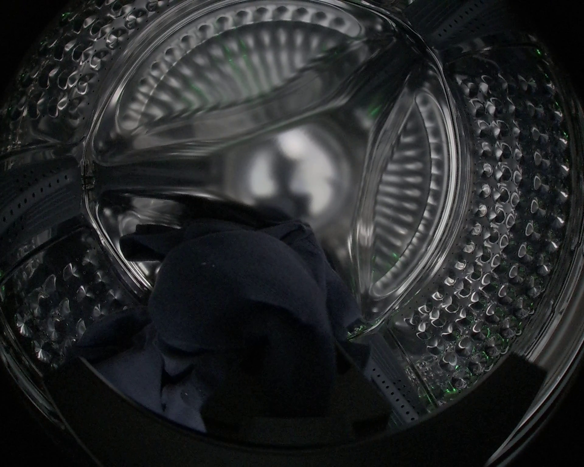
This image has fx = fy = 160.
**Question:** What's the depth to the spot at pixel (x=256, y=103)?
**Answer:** About 3.5 inches

